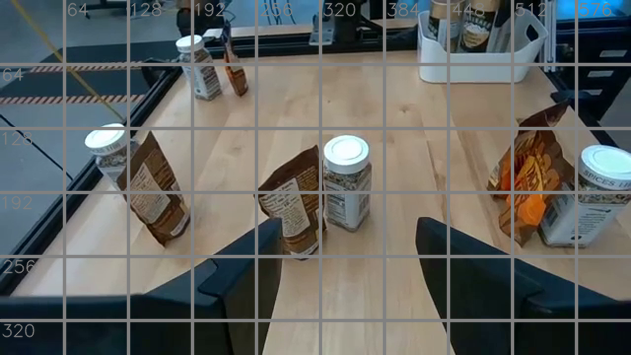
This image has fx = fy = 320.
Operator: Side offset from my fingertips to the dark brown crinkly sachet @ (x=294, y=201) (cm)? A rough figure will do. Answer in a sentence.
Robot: The TCP must translate sideways to align with the dark brown crinkly sachet @ (x=294, y=201), by 3 centimeters to the left.
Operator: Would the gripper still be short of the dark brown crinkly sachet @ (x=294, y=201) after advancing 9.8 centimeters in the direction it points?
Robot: Yes
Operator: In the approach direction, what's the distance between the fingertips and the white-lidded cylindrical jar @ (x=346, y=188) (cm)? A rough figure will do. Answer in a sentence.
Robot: The along-axis distance from the fingertips to the white-lidded cylindrical jar @ (x=346, y=188) works out to 20 centimeters.
